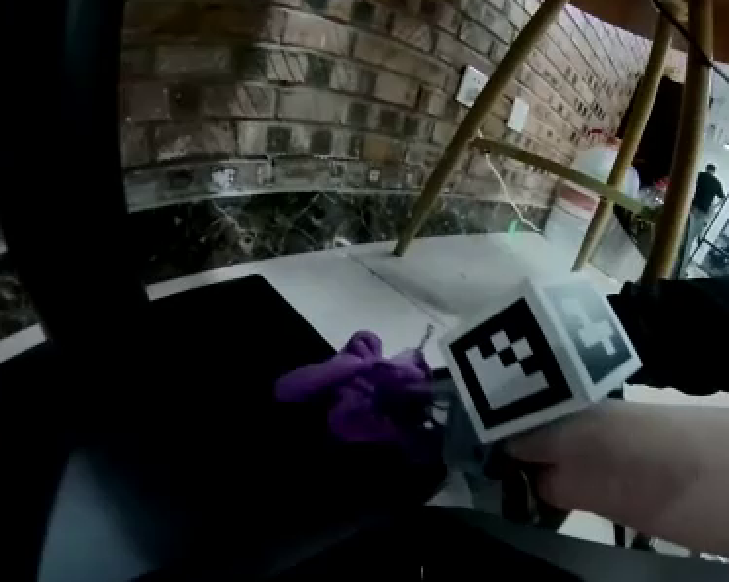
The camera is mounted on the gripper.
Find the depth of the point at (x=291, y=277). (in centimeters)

The point at (x=291, y=277) sits about 53.0 cm away.

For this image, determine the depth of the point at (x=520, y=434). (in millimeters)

132 mm, roughly.

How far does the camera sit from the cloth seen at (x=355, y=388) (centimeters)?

The cloth seen at (x=355, y=388) sits about 24.5 cm away.

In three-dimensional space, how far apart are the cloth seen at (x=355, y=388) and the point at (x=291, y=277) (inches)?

That's roughly 12.9 in.

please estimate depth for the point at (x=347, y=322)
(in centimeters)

43.6 cm from the camera.

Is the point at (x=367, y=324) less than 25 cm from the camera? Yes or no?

No

